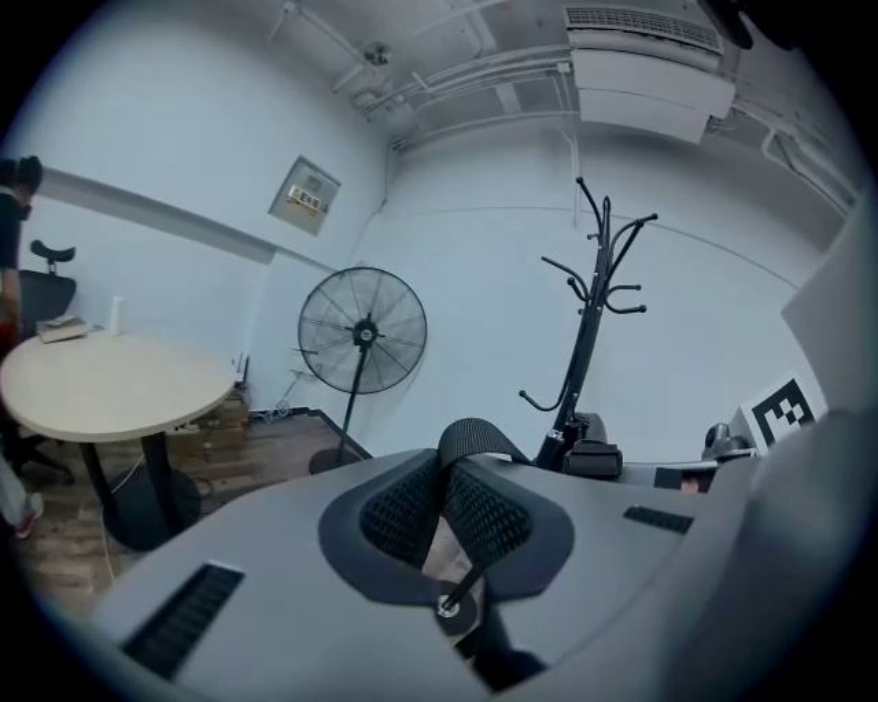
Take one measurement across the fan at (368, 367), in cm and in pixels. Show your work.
Physical size: about 74.6 cm
Edge pixels: (312, 372), (416, 364)
Size in the image = sqrt((416 - 312)^2 + (372 - 364)^2) = 104 px
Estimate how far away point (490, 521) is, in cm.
6.8
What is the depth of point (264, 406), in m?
1.715
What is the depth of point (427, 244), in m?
1.689
